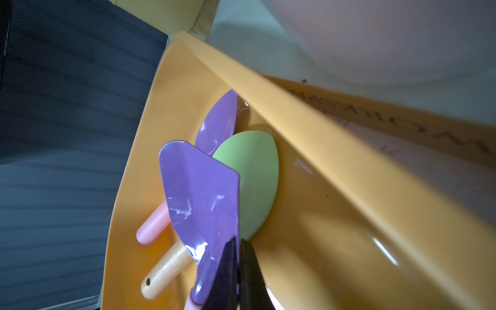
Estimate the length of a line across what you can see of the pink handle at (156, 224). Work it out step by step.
Real size ~ 2.3 cm
Edge pixels: (148, 217), (163, 230)
Size in pixels = sqrt((163 - 148)**2 + (230 - 217)**2) = 20 px
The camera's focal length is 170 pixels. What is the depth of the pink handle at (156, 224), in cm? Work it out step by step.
Depth = focal length * real size / size in pixels = 170 * 2.3 / 20 = 19.5 cm
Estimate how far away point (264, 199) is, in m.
0.118
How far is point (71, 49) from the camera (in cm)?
37.5
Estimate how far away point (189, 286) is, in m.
0.182
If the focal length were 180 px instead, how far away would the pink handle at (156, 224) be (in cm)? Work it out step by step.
Depth = focal length * real size / size in pixels = 180 * 2.3 / 20 = 20.7 cm
